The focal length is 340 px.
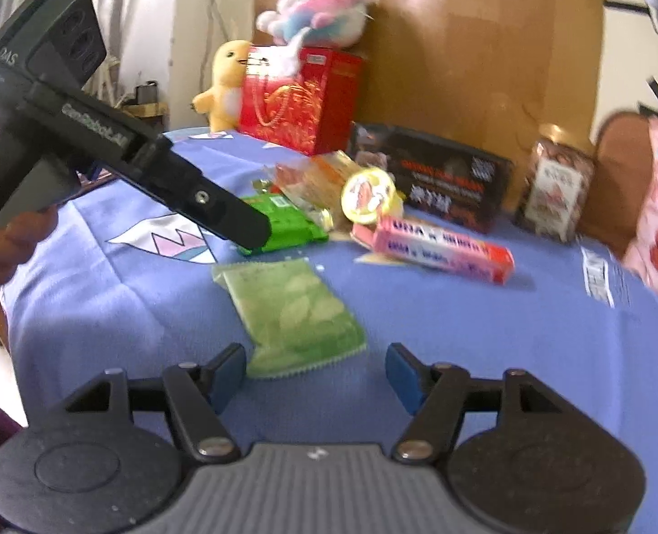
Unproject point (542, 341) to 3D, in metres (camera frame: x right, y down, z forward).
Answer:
(0.142, 0.049, 0.187)

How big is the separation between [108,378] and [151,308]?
115 mm

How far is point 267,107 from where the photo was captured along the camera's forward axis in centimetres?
56.4

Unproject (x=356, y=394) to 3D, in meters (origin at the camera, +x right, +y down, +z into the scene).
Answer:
(0.013, 0.059, 0.147)

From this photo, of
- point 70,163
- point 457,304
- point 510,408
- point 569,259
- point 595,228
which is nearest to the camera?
point 510,408

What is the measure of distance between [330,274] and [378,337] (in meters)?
0.064

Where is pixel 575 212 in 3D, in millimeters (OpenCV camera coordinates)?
(325, -72, 354)

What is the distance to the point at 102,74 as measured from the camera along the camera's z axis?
0.626 m

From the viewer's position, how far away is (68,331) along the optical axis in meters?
0.150

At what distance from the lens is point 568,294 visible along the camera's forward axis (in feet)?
0.789

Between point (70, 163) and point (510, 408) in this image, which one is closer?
point (510, 408)

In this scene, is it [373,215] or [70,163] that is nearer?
[70,163]

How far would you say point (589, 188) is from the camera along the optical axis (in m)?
0.391

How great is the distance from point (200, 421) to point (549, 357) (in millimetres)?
201

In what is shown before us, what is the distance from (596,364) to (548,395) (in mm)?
159

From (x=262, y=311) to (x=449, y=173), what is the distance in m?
0.278

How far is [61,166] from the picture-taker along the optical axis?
0.112 m

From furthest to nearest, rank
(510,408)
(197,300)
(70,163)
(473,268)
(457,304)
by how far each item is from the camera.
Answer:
(473,268)
(457,304)
(197,300)
(70,163)
(510,408)

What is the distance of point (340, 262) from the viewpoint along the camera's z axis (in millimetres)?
248

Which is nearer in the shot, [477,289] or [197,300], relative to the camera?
[197,300]

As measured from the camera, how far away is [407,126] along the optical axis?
1.820 ft

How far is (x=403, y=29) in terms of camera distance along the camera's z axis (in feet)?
1.570

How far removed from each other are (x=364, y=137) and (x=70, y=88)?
1.153 feet
